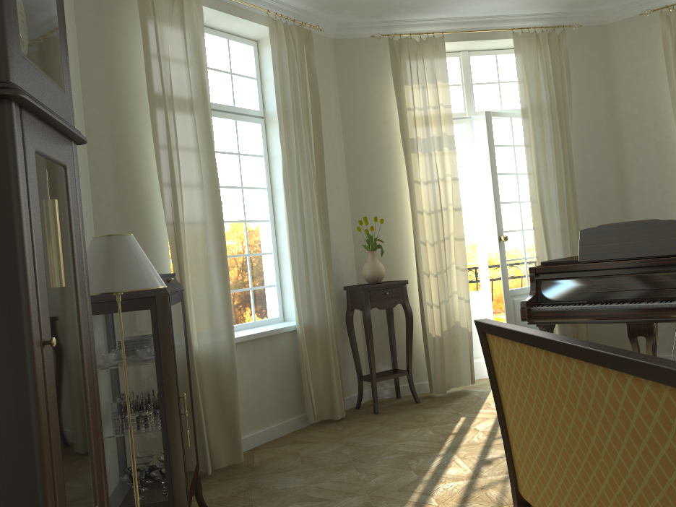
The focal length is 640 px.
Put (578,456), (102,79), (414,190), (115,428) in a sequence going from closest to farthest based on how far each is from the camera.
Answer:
1. (578,456)
2. (115,428)
3. (102,79)
4. (414,190)

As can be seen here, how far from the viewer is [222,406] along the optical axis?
4445 mm

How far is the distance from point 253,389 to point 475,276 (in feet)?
9.07

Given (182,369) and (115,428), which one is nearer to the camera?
(115,428)

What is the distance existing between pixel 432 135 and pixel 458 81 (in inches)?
36.2

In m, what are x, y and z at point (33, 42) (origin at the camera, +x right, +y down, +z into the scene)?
(-0.78, -0.54, 1.65)

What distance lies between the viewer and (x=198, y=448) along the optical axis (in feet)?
14.3

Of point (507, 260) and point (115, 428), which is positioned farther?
point (507, 260)

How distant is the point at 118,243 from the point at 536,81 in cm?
493

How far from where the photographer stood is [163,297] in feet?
10.3

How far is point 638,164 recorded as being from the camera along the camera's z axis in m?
6.36

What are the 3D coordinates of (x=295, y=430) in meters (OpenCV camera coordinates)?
(-0.35, 1.46, 5.28)

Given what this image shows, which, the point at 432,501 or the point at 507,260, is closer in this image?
the point at 432,501

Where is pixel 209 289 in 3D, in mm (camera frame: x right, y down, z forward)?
(-893, 247, 4456)

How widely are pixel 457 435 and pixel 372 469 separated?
87cm

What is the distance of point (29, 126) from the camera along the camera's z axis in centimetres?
156

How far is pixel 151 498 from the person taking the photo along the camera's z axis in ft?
10.2

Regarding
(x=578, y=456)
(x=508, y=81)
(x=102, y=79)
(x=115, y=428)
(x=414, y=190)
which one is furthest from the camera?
(x=508, y=81)

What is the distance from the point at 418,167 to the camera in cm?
604

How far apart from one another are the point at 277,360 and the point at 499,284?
9.37 meters

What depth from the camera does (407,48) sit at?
19.8 feet

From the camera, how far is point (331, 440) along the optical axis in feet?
16.0

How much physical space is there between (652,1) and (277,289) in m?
4.55
